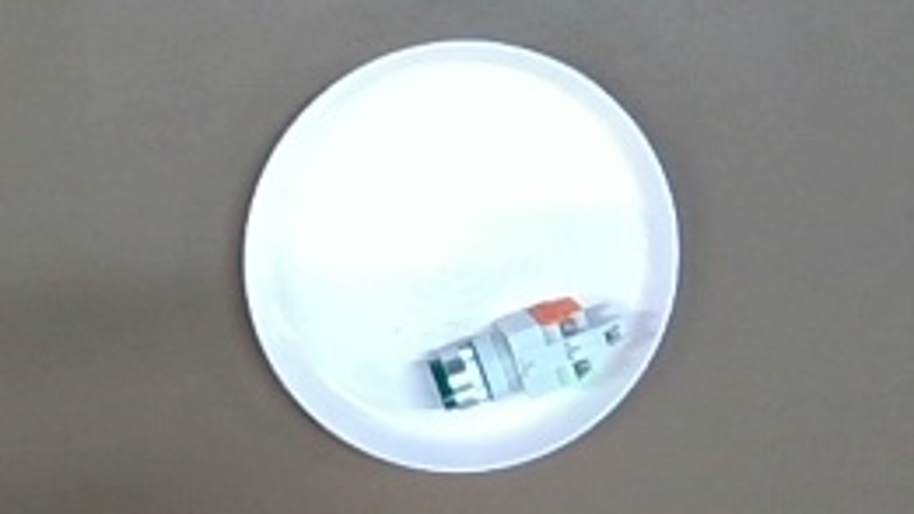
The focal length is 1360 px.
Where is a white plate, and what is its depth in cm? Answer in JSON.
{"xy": [467, 183], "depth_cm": 58.4}
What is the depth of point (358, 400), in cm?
59.7
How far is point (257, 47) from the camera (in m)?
0.578
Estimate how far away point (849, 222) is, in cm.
59.1
